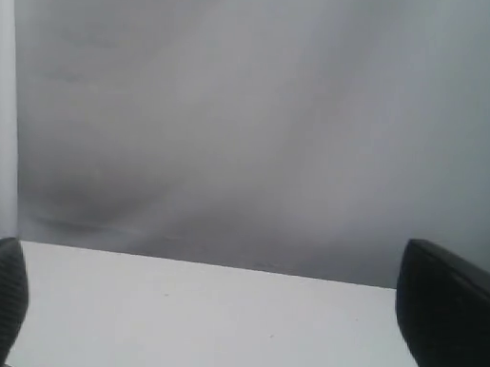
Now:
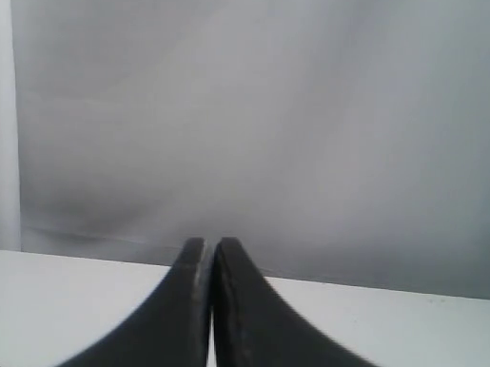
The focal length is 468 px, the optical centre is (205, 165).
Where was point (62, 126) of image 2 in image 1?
[62, 114]
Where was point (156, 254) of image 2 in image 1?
[153, 246]
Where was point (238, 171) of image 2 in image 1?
[240, 165]
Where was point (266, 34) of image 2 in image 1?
[274, 26]
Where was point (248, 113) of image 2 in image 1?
[253, 106]
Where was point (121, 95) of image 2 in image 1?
[123, 84]
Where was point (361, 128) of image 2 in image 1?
[367, 125]
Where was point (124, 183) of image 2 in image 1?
[123, 174]
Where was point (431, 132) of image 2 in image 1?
[438, 131]
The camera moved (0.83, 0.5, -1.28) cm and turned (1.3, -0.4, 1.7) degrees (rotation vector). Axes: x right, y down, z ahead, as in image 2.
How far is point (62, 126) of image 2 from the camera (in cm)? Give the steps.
In image 1: (62, 114)
Lens distortion: small
Corrected for the turn = (62, 114) rotated by (-1.3, 0.4, -1.7) degrees = (65, 129)
Parallax in x = 65 − 62 = 3 px, too small to triangulate
Depth ≈ 77.3 cm
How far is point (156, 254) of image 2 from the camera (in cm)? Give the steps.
In image 1: (153, 246)
Lens distortion: small
Corrected for the turn = (153, 246) rotated by (-1.3, 0.4, -1.7) degrees = (159, 258)
Parallax in y = 258 − 254 = 4 px, too small to triangulate
Depth ≈ 82.2 cm
